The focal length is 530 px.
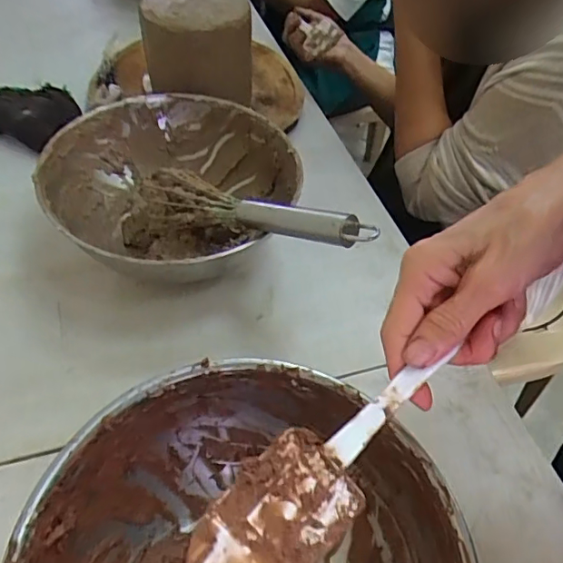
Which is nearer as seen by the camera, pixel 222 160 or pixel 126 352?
pixel 126 352

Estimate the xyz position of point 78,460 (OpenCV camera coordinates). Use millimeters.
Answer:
(-124, 110, 325)

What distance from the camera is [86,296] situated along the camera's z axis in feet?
1.743

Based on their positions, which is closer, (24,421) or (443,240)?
(443,240)

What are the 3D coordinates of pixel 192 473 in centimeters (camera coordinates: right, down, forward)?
(-6.6, 14.2, 39.4)

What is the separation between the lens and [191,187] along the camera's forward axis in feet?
1.652

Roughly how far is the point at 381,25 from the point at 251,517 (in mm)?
1360

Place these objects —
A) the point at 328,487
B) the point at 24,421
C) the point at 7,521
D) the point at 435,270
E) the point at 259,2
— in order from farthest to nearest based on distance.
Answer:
the point at 259,2, the point at 24,421, the point at 7,521, the point at 435,270, the point at 328,487

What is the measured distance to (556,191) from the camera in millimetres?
265

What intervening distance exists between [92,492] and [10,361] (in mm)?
193

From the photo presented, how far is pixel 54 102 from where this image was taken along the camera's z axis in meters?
0.708

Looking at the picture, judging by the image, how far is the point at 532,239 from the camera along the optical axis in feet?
0.847

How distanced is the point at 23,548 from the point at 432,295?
257 mm

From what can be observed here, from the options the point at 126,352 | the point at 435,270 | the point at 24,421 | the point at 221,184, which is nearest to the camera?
the point at 435,270

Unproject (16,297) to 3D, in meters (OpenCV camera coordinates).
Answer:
(-0.264, 0.016, 0.529)

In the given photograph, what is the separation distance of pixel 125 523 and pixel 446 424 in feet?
0.888

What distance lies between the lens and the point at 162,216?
0.527 m

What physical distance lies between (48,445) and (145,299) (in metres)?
0.163

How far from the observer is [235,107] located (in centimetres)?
60.1

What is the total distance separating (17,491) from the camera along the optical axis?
1.303 ft

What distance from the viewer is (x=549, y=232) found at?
26.2 centimetres

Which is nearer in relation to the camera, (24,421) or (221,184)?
(24,421)

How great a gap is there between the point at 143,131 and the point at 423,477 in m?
0.489
